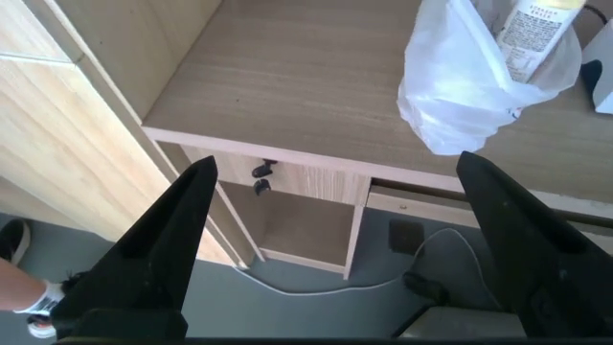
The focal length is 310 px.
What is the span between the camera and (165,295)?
0.087m

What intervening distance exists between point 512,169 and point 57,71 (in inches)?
20.04

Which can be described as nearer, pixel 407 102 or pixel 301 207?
pixel 407 102

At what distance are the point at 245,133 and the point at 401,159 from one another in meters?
0.195

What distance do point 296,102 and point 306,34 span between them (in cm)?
14.1

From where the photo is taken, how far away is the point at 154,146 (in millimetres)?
459

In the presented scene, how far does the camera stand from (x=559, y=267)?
0.077 metres

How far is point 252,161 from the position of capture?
1.461ft

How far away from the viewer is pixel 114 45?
1.146ft

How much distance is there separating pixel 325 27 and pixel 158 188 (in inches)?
15.38

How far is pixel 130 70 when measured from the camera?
37.9cm

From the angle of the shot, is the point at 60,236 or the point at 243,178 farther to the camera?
the point at 60,236

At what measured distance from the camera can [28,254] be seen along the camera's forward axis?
1.058 meters

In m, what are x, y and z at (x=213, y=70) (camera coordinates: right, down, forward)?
(-0.138, -0.158, 0.461)

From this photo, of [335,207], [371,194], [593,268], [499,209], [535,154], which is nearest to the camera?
[593,268]

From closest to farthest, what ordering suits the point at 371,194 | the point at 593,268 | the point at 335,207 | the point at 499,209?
the point at 593,268
the point at 499,209
the point at 371,194
the point at 335,207

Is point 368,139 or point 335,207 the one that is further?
point 335,207

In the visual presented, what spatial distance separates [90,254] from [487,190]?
1.267 meters

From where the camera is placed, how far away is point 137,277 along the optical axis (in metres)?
0.076

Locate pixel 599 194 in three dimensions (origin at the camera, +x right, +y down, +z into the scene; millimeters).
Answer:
(313, 17, 333)

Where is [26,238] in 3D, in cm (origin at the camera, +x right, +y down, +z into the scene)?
(-96.8, 20.8, 107.1)

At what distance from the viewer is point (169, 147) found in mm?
475

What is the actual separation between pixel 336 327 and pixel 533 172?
73.0cm
